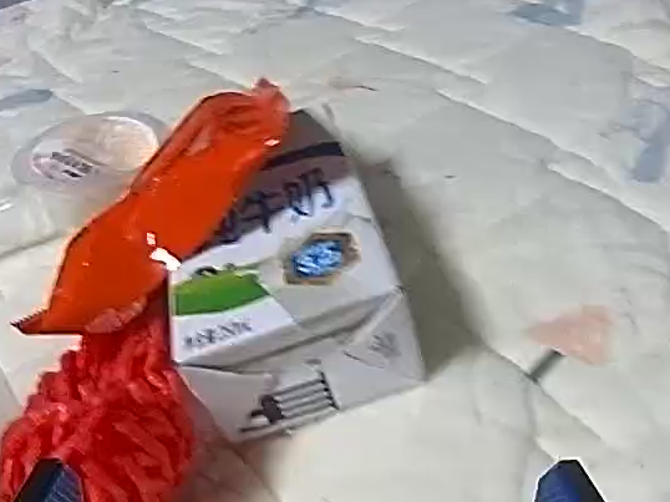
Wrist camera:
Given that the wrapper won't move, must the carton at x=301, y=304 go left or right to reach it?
left
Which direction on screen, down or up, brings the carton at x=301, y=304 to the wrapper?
up
